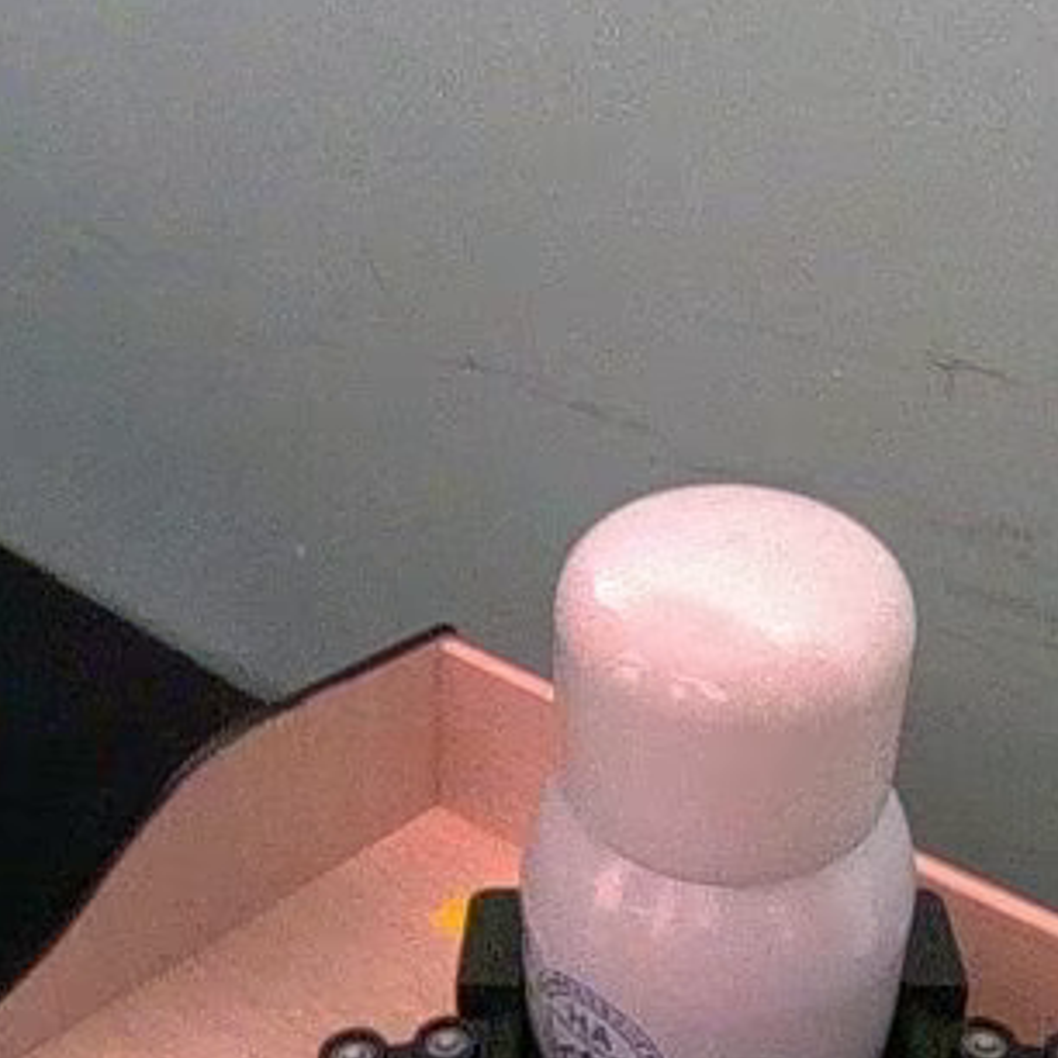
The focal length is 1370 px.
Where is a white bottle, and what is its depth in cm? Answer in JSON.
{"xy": [713, 876], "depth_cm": 12.2}
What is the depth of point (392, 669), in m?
0.362
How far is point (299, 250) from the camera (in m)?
0.503
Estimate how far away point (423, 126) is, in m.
0.444
